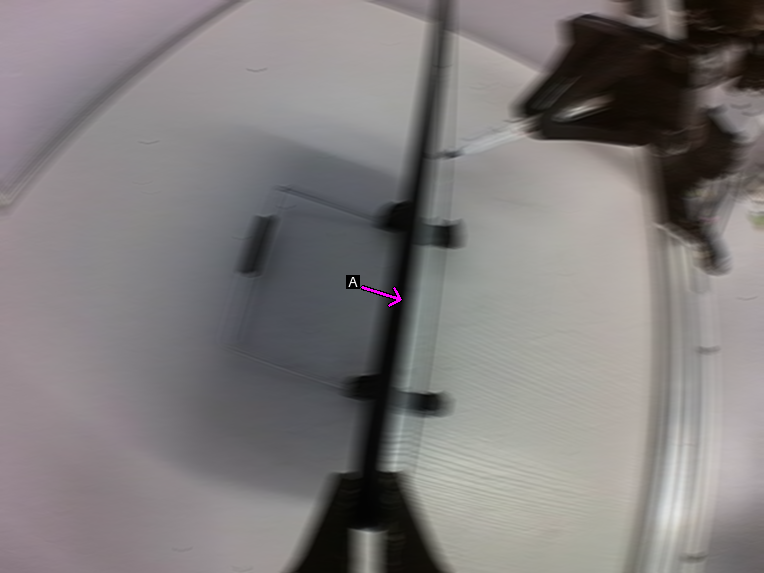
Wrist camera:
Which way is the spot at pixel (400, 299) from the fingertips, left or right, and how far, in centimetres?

right 0.6cm

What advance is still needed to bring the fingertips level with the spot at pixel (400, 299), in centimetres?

about 1.9cm

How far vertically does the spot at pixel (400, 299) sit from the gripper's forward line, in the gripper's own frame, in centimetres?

up 4.3cm

